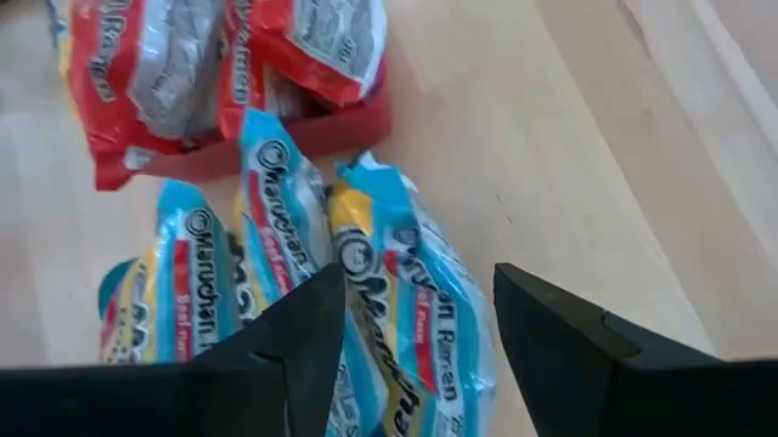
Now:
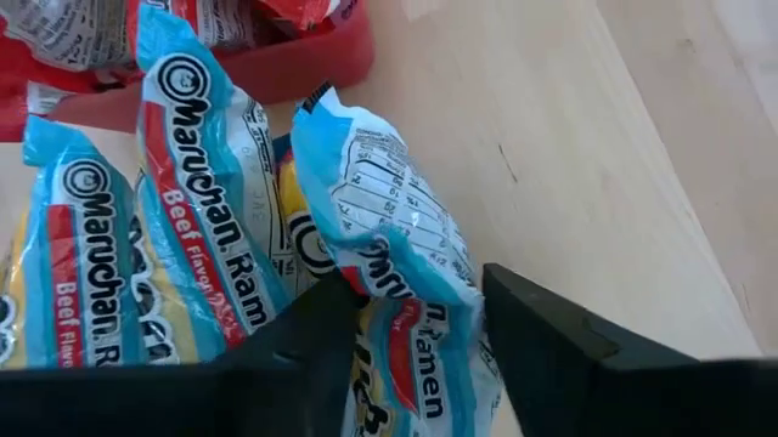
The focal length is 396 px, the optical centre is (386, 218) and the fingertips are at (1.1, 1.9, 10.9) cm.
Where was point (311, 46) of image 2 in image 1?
[347, 119]
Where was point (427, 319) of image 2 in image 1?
[438, 320]
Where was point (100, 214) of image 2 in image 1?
[205, 247]
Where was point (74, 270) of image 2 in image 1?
[189, 286]
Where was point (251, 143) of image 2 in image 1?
[311, 195]
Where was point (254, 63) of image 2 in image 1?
[303, 131]
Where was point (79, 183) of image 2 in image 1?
[195, 225]
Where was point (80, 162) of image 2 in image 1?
[196, 210]
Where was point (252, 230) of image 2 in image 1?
[314, 256]
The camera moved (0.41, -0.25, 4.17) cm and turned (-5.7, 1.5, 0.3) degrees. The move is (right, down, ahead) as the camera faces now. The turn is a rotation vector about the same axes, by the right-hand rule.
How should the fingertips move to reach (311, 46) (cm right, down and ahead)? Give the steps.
Same point in image 1: (347, 119)
Lens distortion: small
Without the rotation = (347, 119) rotated by (5.7, -1.5, -0.3) degrees = (334, 76)
Parallax in y = 76 - 46 = 30 px
Pixels from centre = 76 - 218 = -142 px
Depth = (focal length · move down - pixels from centre · move ahead) / parallax = (396 · (-0.25) - (-142) · 4.17) / 30 = (-99 - (-592.14)) / 30 = 493.14 / 30 = 16.4 cm
Right of the camera = (x - centre x) · depth / focal length = (311 - 386) · 16.4 / 396 = -3.1 cm
Down from the camera = (y - centre y) · depth / focal length = (46 - 218) · 16.4 / 396 = -7.1 cm
Offset = (right, down, depth) - fingertips = (-3.1, -7.1, 16.4) - (1.1, 1.9, 10.9) = (-4.2, -9.0, 5.5) cm
Between the fingers? no
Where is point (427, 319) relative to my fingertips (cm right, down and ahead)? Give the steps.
Same point in image 1: (438, 320)
Lens distortion: small
Without the rotation = (438, 320) rotated by (5.7, -1.5, -0.3) degrees = (427, 278)
Parallax in y = 278 - 319 = -41 px
Pixels from centre = 278 - 218 = 60 px
Depth = (focal length · move down - pixels from centre · move ahead) / parallax = (396 · (-0.25) - 60 · 4.17) / (-41) = (-99 - 250.2) / (-41) = -349.2 / (-41) = 8.5 cm
Right of the camera = (x - centre x) · depth / focal length = (427 - 386) · 8.5 / 396 = 0.9 cm
Down from the camera = (y - centre y) · depth / focal length = (319 - 218) · 8.5 / 396 = 2.2 cm
Offset = (right, down, depth) - fingertips = (0.9, 2.2, 8.5) - (1.1, 1.9, 10.9) = (-0.2, 0.3, -2.4) cm
Between the fingers? yes
